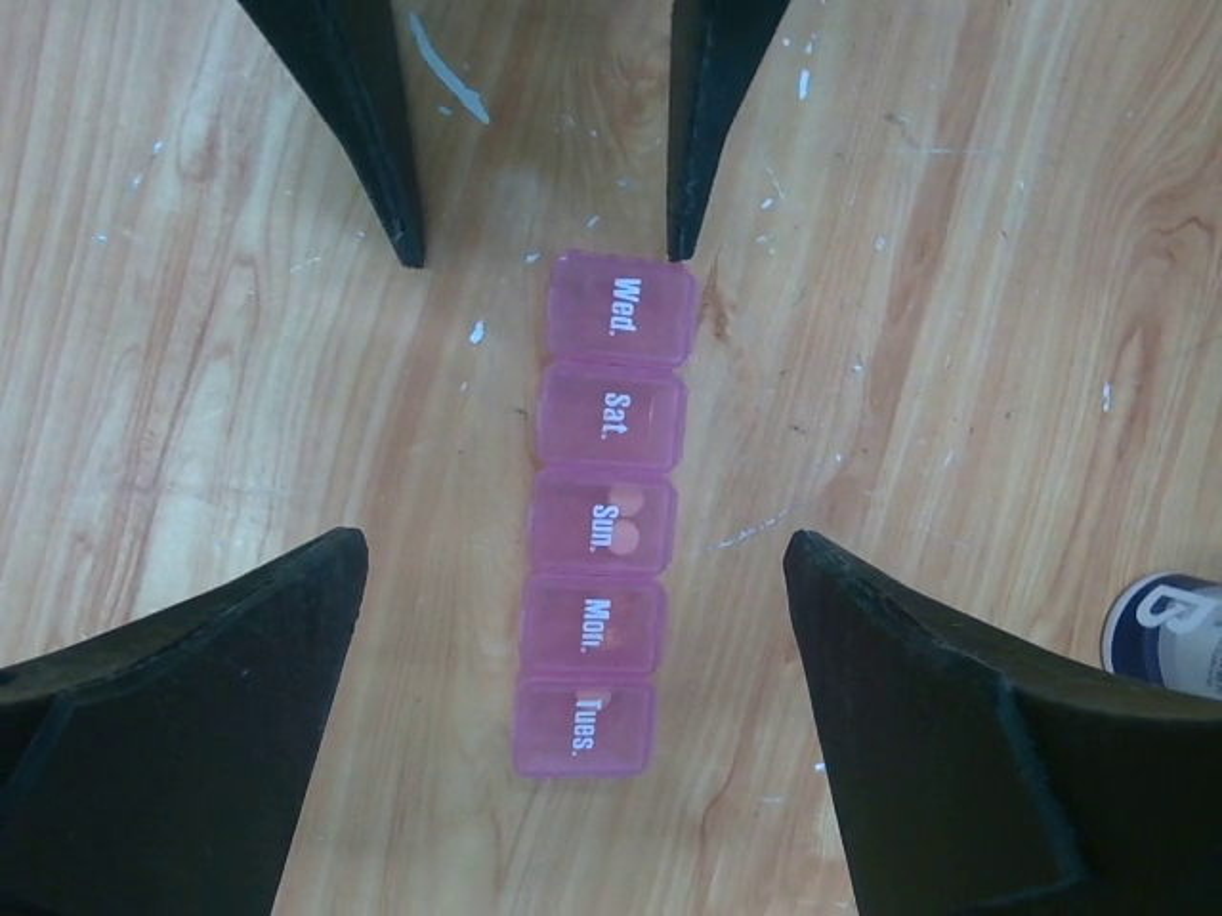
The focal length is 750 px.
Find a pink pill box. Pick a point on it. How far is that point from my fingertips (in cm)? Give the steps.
Where the fingertips would meet: pixel (573, 551), depth ≈ 14.9 cm
Pink pill box: pixel (575, 729), depth ≈ 21.8 cm
Forward = object depth - fingertip depth = 21.8 - 14.9 = 6.9 cm
Right of the fingertips ≈ -0.2 cm
Down from the fingertips ≈ 6.2 cm
Distance = √(forward² + right² + down²) = √(6.9² + (-0.2)² + 6.2²) = 9.3 cm
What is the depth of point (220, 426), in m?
0.197
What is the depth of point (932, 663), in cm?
8.4
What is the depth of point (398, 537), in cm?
21.0
